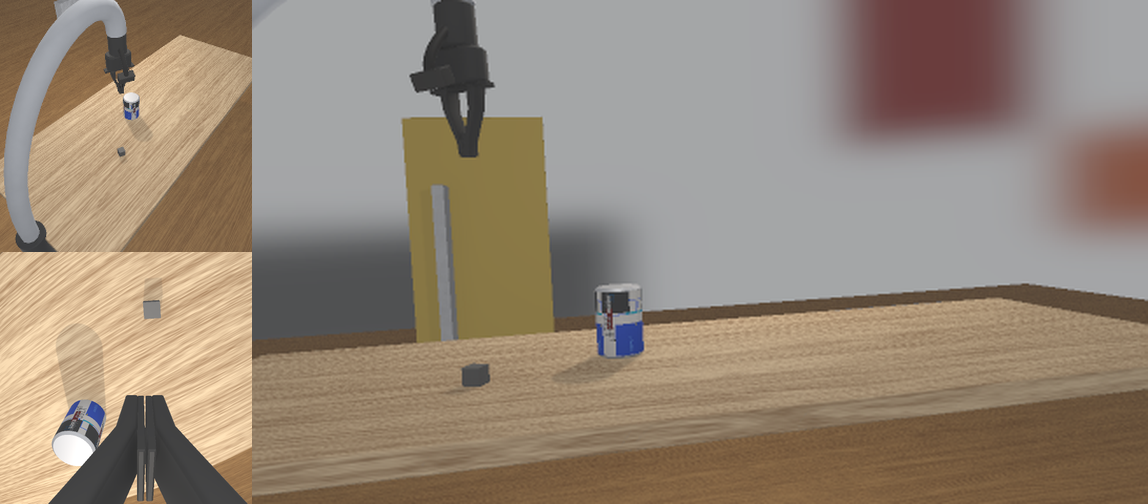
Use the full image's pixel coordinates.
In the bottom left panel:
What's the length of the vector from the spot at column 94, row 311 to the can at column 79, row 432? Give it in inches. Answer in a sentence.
The straight-line distance between the spot at column 94, row 311 and the can at column 79, row 432 is 7.7 inches.
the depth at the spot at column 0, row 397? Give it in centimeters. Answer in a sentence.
The z-distance from the camera to the spot at column 0, row 397 is 47.2 centimeters.
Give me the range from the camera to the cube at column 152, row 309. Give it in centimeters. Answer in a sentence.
From the lens, the cube at column 152, row 309 is about 34.9 centimeters away.
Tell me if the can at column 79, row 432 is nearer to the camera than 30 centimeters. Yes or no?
no
